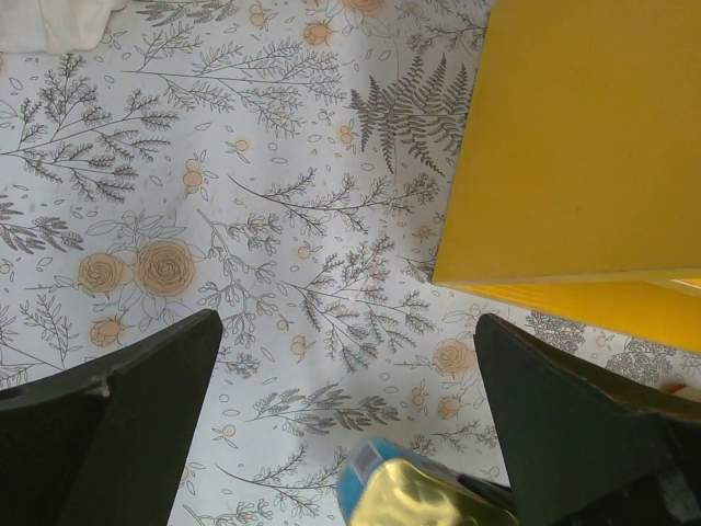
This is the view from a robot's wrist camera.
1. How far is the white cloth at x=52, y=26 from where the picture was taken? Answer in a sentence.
I'd estimate 26.5 centimeters.
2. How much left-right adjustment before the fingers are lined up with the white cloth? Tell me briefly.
Around 18.5 centimeters to the left.
